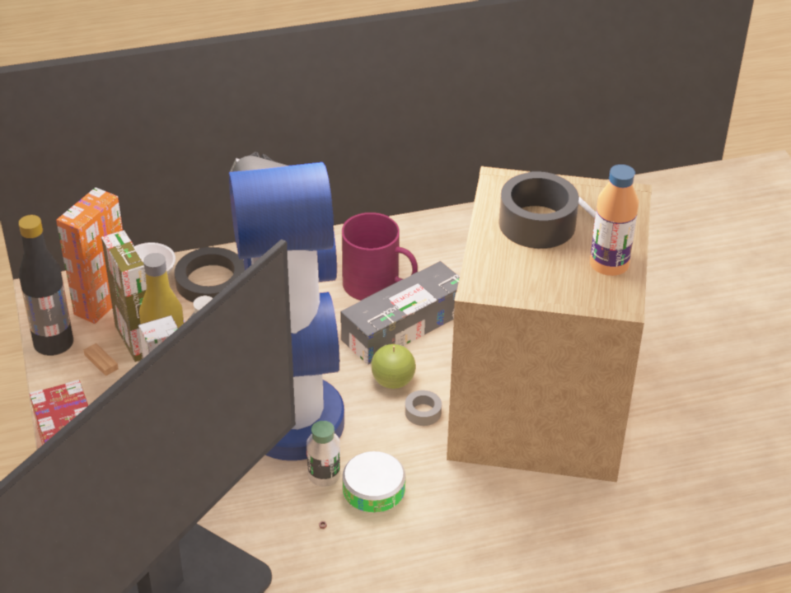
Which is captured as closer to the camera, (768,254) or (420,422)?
(420,422)

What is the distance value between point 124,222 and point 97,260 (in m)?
0.392

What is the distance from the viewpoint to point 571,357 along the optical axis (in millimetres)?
1878

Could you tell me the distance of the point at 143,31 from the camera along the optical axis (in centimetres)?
450.8

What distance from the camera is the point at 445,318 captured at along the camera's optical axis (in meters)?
2.240

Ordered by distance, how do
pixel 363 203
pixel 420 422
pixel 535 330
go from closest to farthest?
pixel 535 330 < pixel 420 422 < pixel 363 203

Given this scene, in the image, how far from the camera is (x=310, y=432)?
2.032 metres

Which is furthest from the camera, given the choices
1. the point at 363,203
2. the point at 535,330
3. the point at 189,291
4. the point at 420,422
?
the point at 363,203

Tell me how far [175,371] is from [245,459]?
0.263m

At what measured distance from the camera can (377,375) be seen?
6.947ft

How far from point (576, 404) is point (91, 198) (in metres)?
0.774

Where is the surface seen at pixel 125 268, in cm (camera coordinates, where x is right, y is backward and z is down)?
(-37.7, -206.7, -3.9)

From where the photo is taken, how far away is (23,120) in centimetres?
237.8

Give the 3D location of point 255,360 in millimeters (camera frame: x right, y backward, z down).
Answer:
(-169, -1786, 77)

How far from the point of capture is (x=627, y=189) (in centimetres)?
180.8

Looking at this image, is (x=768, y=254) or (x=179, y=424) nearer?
(x=179, y=424)

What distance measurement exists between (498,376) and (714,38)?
1032 mm

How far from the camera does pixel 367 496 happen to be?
6.400 ft

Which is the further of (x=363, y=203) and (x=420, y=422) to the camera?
(x=363, y=203)

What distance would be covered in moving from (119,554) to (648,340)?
908 millimetres

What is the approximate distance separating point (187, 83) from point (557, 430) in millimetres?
887

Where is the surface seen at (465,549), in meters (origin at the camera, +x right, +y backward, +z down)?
(0.091, -1.929, 0.331)

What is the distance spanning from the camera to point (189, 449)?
1.735 metres
